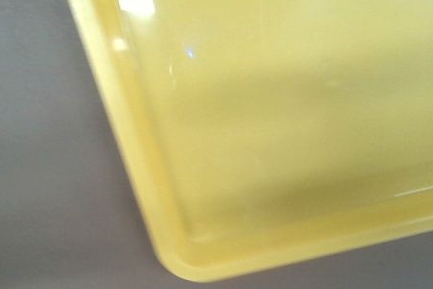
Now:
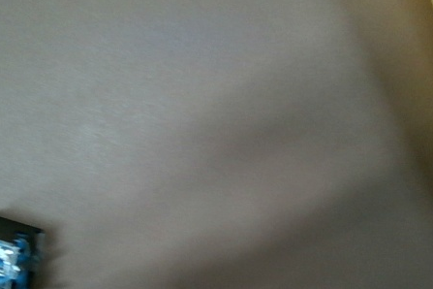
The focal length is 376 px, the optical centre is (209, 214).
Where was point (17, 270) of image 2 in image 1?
out of view
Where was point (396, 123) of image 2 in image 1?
[107, 161]
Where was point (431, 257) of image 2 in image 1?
[119, 239]
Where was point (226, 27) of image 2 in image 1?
[12, 76]
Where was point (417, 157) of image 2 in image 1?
[116, 183]
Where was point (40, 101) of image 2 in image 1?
out of view
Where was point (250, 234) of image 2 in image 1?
[15, 199]
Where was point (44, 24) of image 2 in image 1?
out of view
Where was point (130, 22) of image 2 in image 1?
out of view
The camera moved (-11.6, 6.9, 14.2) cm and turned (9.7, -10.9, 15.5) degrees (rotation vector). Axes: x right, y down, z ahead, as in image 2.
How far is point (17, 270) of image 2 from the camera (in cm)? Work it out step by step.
Match in image 1: out of view, so can't triangulate
Estimated depth ≈ 18.6 cm
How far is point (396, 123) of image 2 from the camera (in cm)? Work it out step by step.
Match in image 1: (107, 161)
Lens distortion: small
With the camera's turn undone = (107, 161) rotated by (-9.7, 10.9, -15.5) degrees = (179, 244)
Parallax in x = 179 - 396 = -217 px
Pixels from centre = 179 - 209 = -30 px
Depth = (focal length * move right - pixels from centre * move ahead) / parallax = (376 * (-11.6) - (-30) * 14.2) / (-217) = (-4361.6 - (-426)) / (-217) = -3935.6 / (-217) = 18.1 cm
